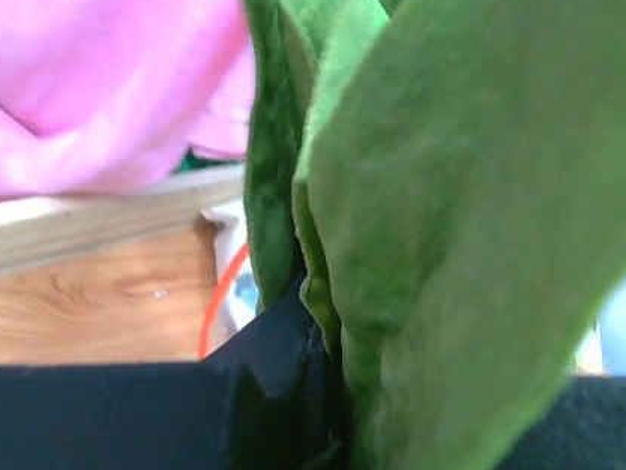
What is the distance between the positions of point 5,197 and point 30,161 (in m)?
0.03

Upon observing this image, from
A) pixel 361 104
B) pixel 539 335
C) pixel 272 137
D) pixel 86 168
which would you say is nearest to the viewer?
pixel 539 335

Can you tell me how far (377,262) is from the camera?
72 mm

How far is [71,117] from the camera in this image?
1.356ft

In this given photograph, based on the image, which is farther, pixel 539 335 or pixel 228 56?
pixel 228 56

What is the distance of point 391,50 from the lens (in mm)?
67

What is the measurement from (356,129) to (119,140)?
30.8cm

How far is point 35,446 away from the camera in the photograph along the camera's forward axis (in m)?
0.03

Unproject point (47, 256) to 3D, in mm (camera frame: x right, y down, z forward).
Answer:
(-174, 13, 401)

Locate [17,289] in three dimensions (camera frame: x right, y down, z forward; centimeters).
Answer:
(-18.5, 3.3, 38.4)

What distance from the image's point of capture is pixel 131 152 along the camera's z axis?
0.35 m

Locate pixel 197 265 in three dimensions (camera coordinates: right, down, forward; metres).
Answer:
(-0.091, 0.023, 0.476)

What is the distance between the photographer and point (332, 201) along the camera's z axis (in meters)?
0.08

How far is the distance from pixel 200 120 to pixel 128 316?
16.5cm

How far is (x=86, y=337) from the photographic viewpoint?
0.39 meters

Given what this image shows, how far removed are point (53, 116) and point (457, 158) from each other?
0.42 meters

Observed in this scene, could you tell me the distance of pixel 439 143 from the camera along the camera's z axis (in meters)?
0.06

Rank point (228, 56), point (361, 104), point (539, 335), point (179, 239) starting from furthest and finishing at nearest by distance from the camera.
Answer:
point (179, 239), point (228, 56), point (361, 104), point (539, 335)

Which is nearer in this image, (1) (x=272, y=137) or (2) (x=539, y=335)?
(2) (x=539, y=335)

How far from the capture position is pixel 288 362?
8.3 cm

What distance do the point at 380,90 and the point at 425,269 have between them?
22 mm

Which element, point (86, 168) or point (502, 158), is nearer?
point (502, 158)
